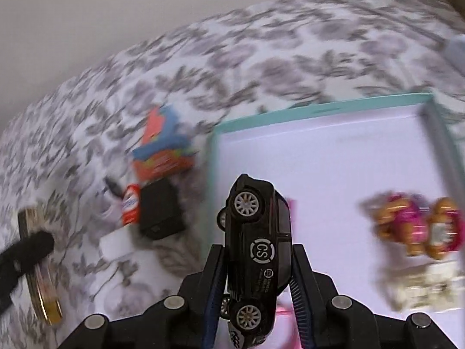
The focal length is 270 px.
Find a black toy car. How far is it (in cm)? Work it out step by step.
Location: (255, 216)
Endpoints: (229, 262), (290, 259)
Size in pixels = √((290 - 229)² + (262 - 259)²) = 61 px
Real size ≈ 2.5 cm
Depth = focal length · real size / size in pixels = 270 · 2.5 / 61 = 11.1 cm
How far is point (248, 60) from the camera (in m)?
0.344
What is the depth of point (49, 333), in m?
0.246
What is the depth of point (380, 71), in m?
0.281
